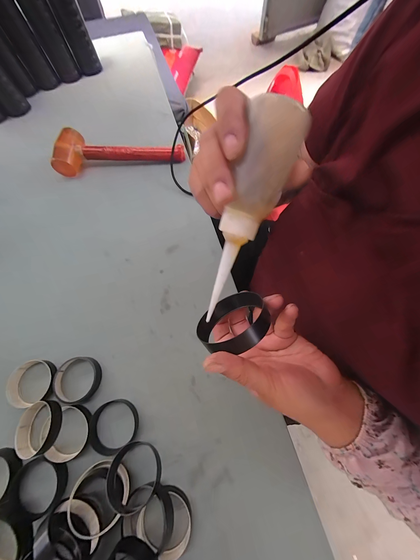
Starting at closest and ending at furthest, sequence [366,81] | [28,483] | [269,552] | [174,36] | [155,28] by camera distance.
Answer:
[366,81] < [269,552] < [28,483] < [155,28] < [174,36]

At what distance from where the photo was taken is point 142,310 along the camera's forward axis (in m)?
0.387

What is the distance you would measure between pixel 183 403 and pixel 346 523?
3.485 ft

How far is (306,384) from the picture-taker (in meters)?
0.173

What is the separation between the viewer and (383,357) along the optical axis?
186 mm

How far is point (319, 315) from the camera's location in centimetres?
23.1

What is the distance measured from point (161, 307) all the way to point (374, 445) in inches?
12.84

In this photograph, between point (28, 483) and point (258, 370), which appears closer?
point (258, 370)

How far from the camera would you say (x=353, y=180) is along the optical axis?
20.2 cm

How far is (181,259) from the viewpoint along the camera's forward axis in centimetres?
42.0

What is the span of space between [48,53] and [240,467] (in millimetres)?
1226

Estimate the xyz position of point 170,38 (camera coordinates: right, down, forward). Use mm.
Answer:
(-244, -1495, 1273)

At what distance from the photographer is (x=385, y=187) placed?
0.612ft

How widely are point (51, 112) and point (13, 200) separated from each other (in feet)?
1.309

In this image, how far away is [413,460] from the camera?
181mm

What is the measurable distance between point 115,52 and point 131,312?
3.362 feet

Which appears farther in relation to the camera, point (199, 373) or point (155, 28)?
point (155, 28)

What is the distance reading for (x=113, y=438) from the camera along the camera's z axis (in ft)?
1.033

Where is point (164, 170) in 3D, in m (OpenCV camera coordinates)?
(-0.116, -0.281, 0.526)

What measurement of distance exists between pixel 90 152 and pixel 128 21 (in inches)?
66.90

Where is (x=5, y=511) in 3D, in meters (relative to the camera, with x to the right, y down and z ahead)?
(-0.272, 0.308, 0.274)

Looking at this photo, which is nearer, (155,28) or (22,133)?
(22,133)

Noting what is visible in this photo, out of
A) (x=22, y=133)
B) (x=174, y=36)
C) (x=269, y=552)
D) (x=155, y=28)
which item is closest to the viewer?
(x=269, y=552)
